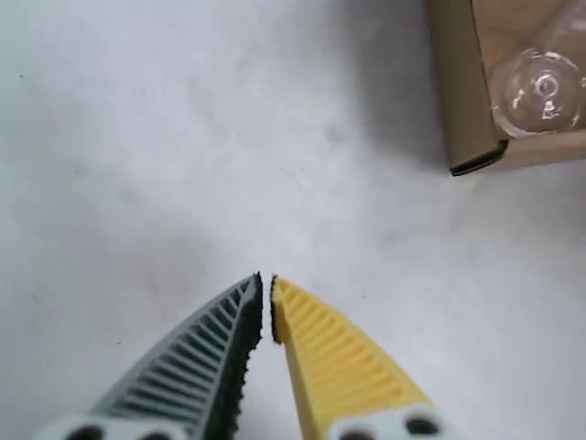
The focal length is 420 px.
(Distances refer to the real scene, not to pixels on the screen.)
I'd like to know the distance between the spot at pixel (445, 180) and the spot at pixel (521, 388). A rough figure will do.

around 4 in

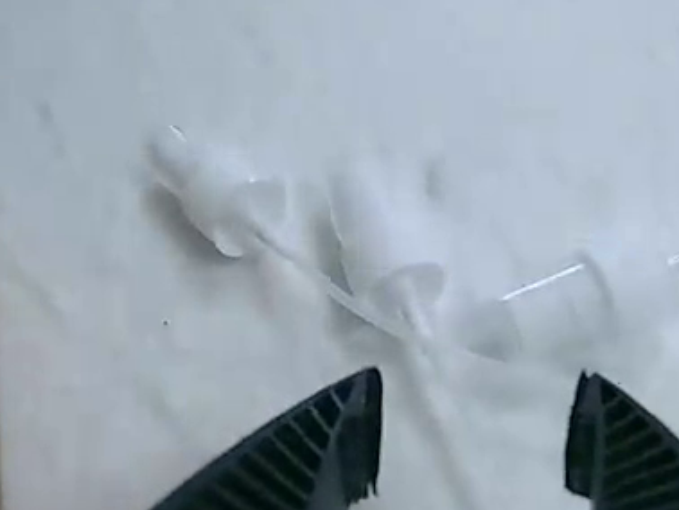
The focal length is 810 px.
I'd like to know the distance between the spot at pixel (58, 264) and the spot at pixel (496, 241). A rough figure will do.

around 5 in

